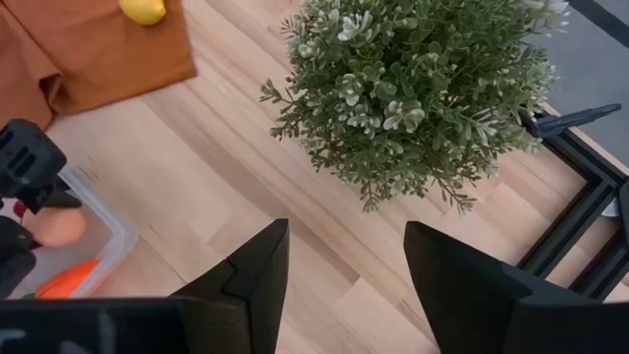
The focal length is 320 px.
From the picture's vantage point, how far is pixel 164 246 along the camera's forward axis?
0.364m

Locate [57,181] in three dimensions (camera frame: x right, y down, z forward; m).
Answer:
(-0.243, 0.001, 0.304)

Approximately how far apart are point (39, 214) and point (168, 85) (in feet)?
0.630

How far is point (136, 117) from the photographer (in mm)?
382

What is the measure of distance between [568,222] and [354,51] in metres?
0.310

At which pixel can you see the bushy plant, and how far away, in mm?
(413, 89), 179 mm

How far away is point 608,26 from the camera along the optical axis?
1.246 metres

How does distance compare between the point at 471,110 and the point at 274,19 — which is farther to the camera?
the point at 274,19

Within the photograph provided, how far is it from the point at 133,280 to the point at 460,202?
350mm

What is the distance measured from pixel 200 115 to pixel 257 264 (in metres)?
0.342

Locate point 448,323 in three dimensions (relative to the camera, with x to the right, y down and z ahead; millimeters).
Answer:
(35, 36, 81)

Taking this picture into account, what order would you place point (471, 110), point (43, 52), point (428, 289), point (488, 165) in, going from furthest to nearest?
1. point (43, 52)
2. point (488, 165)
3. point (471, 110)
4. point (428, 289)

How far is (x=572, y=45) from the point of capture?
1237mm

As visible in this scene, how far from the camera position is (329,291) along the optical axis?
352mm

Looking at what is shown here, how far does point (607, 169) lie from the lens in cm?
33.4

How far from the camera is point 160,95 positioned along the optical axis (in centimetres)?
38.4

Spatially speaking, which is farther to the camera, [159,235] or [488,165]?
[159,235]

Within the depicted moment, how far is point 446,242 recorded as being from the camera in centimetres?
8.8
